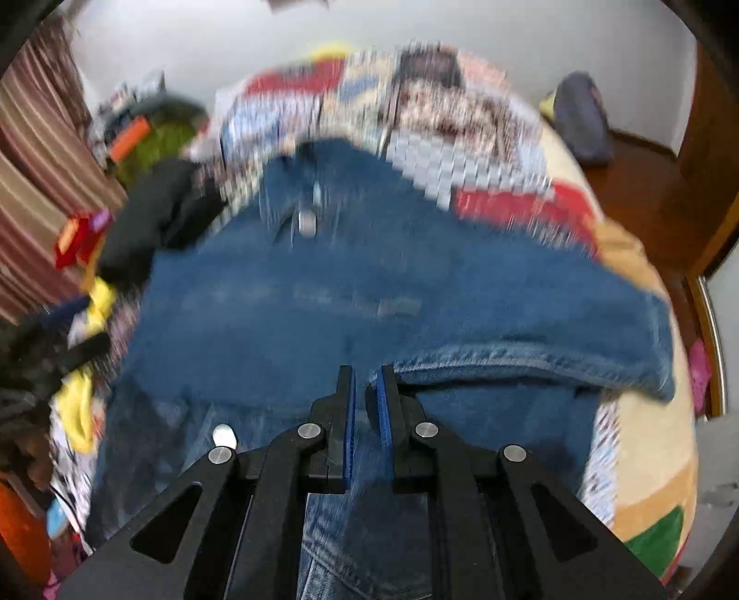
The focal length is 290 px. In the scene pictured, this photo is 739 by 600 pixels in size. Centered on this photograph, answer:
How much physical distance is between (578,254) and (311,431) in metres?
0.252

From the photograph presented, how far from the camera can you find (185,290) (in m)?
0.274

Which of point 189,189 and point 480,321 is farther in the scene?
point 189,189

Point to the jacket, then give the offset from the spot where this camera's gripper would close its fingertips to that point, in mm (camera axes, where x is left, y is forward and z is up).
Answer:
[299,299], offset (48, 90, 41)

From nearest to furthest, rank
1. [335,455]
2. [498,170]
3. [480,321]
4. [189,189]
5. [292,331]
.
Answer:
[335,455], [480,321], [292,331], [498,170], [189,189]

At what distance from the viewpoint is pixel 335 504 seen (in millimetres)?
131

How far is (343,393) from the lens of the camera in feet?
0.320

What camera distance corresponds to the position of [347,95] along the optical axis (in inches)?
18.62

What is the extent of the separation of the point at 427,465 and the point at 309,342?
141 millimetres

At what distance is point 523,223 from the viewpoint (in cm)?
23.6

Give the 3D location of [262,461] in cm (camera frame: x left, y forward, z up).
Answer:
(2.7, 6.8, -4.4)

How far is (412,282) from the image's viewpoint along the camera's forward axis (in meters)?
0.217

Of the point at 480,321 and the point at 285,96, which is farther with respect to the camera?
the point at 285,96

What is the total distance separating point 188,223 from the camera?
33.9 cm

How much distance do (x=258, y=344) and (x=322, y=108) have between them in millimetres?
529

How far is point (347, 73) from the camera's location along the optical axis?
0.508 metres

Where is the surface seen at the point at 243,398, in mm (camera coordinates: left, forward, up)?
(79, 174, -64)

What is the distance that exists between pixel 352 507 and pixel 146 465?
158 mm
